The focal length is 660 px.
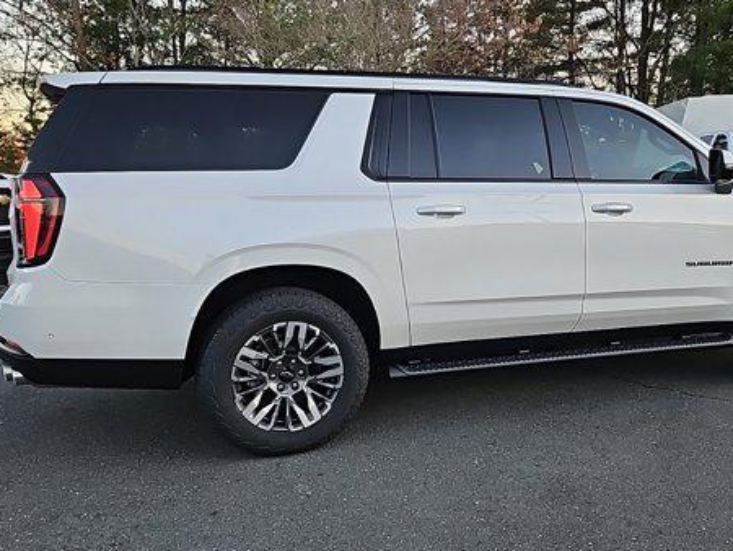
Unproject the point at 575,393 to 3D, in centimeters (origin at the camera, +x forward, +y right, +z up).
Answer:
(412, 134, -75)

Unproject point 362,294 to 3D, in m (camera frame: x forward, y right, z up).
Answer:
(3.45, -0.02, -0.10)

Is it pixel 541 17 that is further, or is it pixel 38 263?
pixel 541 17

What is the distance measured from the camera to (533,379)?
4.40 metres

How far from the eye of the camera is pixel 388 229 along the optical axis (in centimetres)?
334

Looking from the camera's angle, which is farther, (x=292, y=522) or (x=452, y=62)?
(x=452, y=62)

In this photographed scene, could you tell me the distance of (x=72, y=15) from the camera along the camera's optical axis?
14.8 m

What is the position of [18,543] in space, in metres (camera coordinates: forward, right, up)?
(2.74, -1.36, -1.05)

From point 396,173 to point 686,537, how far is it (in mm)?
2120

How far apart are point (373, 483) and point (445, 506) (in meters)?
0.39

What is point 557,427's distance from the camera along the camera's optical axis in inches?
142

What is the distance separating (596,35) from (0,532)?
25.1 m

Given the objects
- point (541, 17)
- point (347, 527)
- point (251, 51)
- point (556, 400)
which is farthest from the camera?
point (541, 17)

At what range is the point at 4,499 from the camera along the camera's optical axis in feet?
10.2

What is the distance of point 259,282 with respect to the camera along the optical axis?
3.36m

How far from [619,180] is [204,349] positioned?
2.50m

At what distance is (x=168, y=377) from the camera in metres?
3.27

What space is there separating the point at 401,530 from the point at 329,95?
2144 millimetres

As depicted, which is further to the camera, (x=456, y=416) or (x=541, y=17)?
(x=541, y=17)

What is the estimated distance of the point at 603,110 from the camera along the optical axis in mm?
3842

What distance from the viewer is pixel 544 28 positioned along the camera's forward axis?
22693 millimetres

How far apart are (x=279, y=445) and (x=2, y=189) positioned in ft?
17.0

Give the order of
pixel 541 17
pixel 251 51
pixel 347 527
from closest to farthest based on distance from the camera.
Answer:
pixel 347 527 → pixel 251 51 → pixel 541 17
